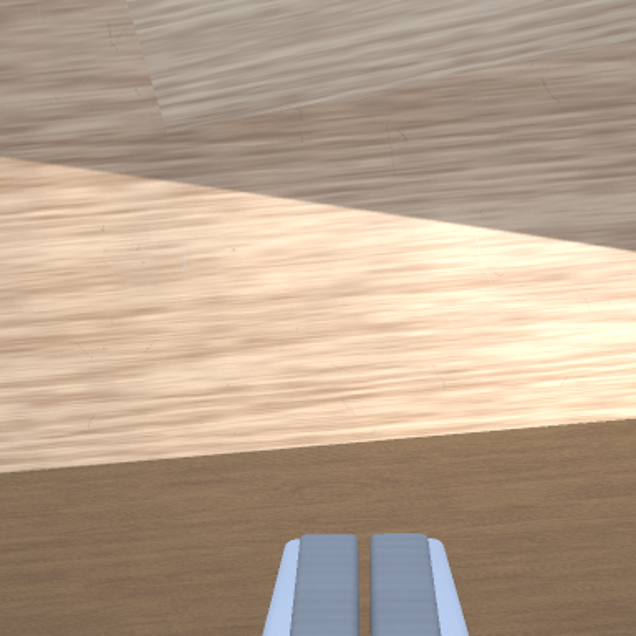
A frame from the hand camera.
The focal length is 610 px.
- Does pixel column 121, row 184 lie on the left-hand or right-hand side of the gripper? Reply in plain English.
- Left for pixel column 121, row 184.
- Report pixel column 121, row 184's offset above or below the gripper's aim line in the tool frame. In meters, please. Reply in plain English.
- 0.011 metres up in the wrist view.
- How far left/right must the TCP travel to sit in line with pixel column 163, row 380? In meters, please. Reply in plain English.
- 0.106 metres to the left.
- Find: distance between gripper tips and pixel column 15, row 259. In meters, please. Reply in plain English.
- Looks like 0.271 metres.
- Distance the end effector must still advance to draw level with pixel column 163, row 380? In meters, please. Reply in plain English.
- 0.212 metres more.
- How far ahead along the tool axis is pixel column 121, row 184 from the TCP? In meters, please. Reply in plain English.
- Still 0.213 metres.
